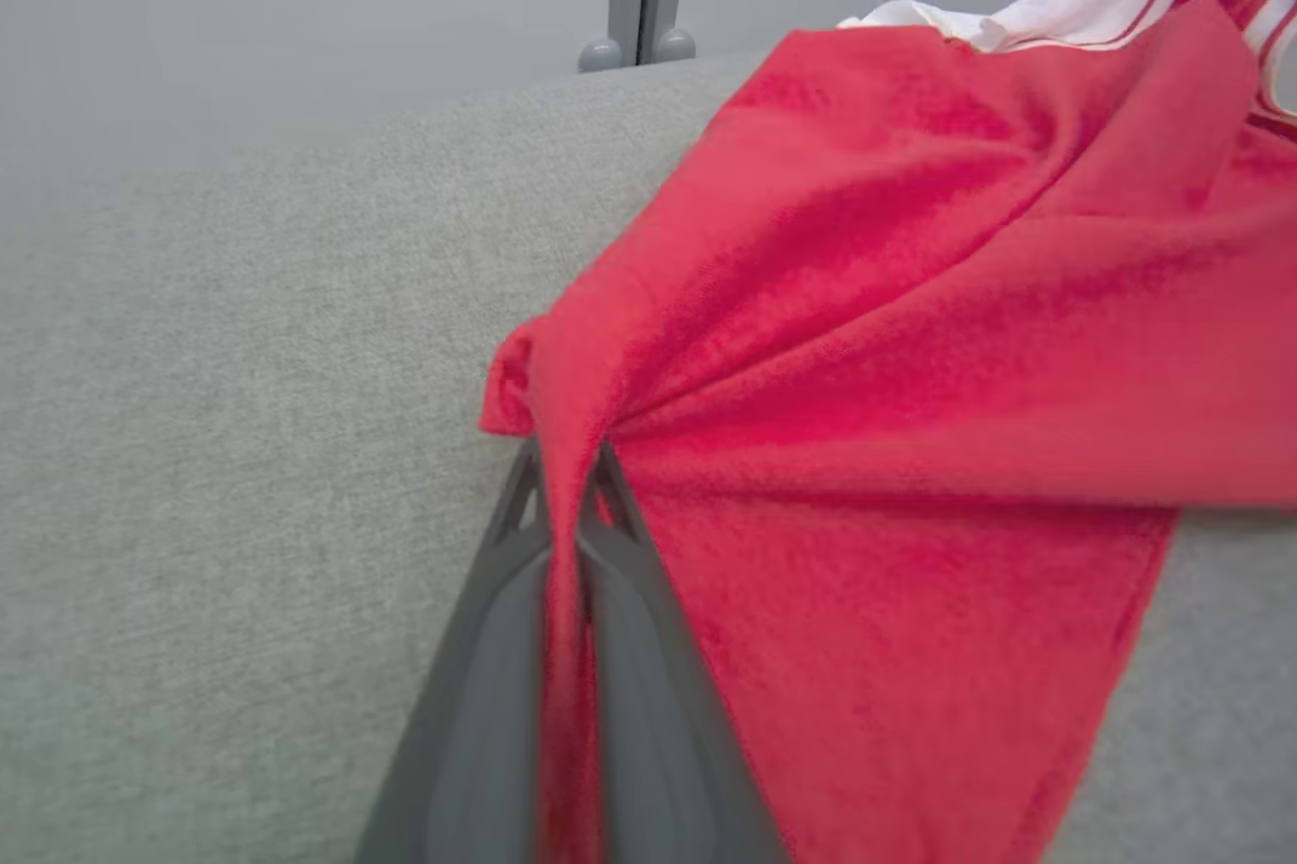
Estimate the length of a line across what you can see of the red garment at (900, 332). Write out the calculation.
True span ≈ 14.8 cm
Edges: (697, 144), (1157, 569)
Span in pixels = √((1157 - 697)² + (569 - 144)²) = 626 px
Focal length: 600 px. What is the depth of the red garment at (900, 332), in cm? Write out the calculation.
Depth = focal length · true span / span in pixels = 600 · 14.8 / 626 = 14.2 cm
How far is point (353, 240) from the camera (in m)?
0.192
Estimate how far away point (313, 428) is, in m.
0.149
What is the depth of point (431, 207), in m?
0.201
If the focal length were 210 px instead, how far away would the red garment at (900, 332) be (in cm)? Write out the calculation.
Depth = focal length · true span / span in pixels = 210 · 14.8 / 626 = 5.0 cm
